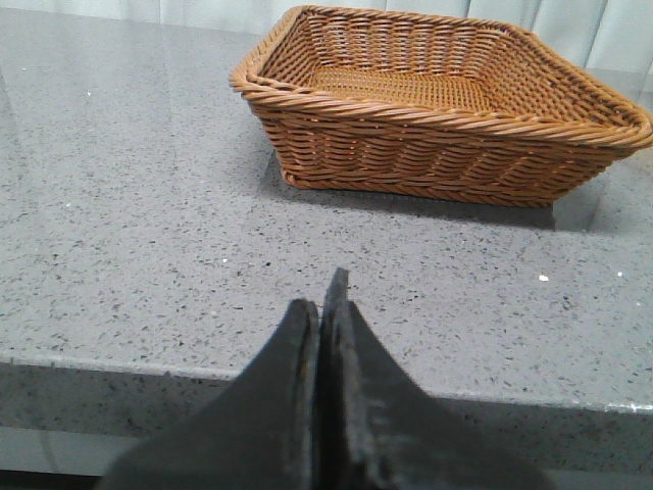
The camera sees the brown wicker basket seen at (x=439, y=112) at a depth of 255 mm.
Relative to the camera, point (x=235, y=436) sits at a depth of 57 mm.
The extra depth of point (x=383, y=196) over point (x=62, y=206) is 44 mm.
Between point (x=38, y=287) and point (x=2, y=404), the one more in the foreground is point (x=2, y=404).
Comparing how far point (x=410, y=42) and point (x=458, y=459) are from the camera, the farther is point (x=410, y=42).
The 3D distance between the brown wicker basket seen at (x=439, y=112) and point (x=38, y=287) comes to 202 mm.
